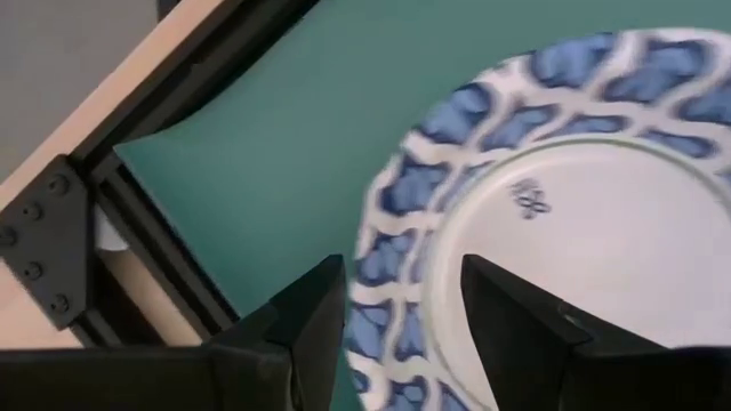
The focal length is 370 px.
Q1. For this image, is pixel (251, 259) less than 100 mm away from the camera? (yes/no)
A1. No.

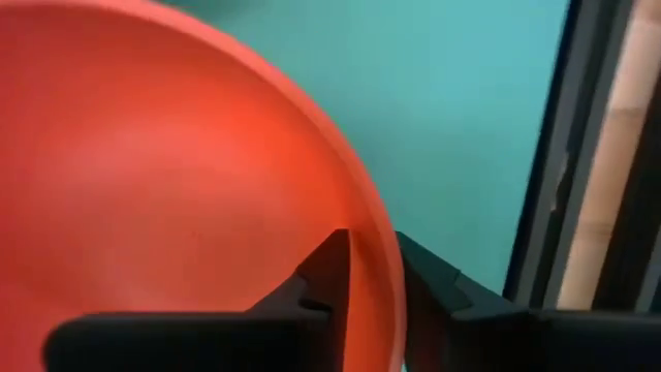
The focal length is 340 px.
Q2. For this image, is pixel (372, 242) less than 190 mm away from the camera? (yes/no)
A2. Yes.

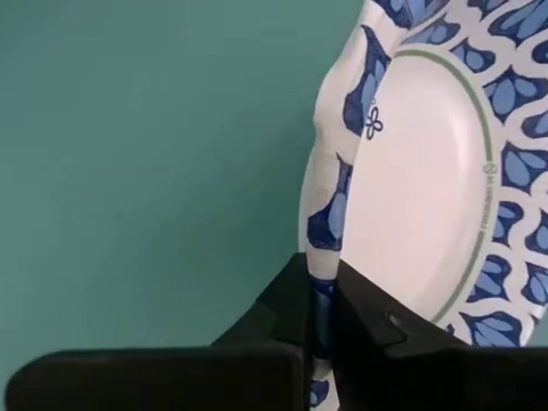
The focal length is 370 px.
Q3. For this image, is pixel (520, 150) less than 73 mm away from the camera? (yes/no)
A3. No.

